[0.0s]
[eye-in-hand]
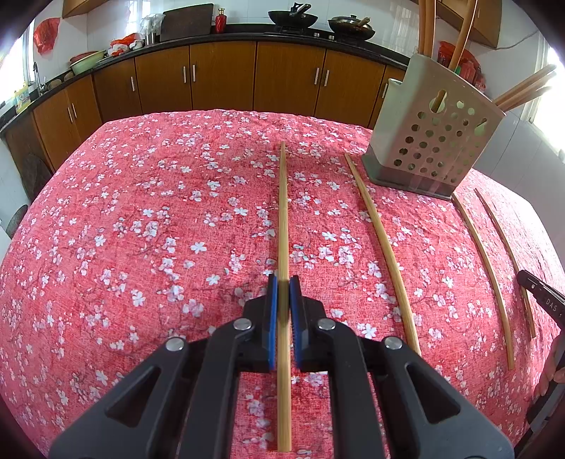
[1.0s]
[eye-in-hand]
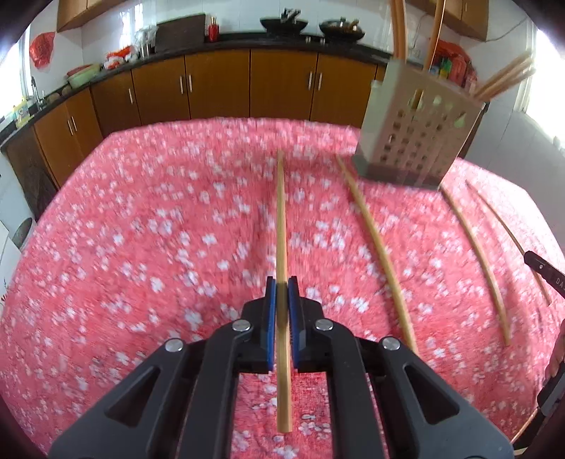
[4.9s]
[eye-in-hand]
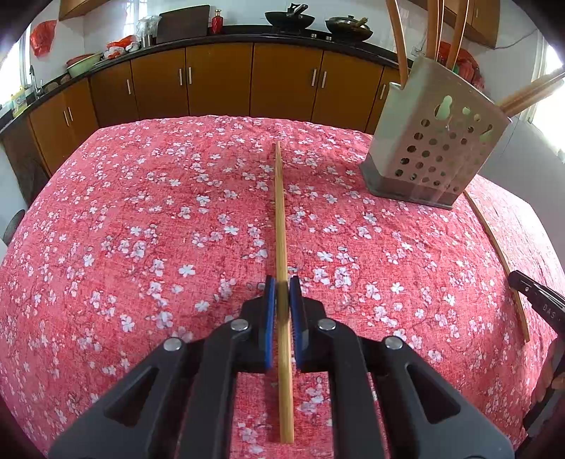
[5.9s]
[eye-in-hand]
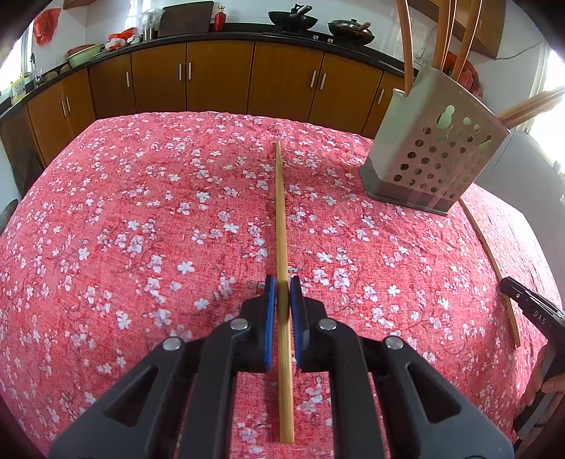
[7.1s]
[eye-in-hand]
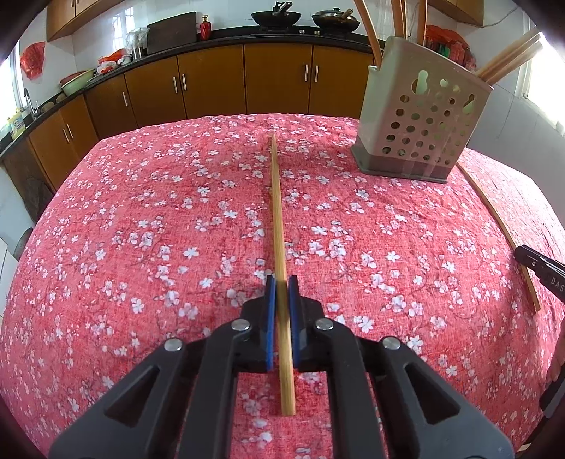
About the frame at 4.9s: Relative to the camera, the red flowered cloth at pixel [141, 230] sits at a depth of 6 inches.
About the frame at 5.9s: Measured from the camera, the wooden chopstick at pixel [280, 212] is 6 inches away.
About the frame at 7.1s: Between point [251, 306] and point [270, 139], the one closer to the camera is point [251, 306].
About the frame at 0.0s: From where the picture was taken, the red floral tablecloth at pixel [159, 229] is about 6 inches away.
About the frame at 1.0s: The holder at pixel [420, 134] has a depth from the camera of 7 inches.
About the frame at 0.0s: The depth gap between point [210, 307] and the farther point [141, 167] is 3 inches.
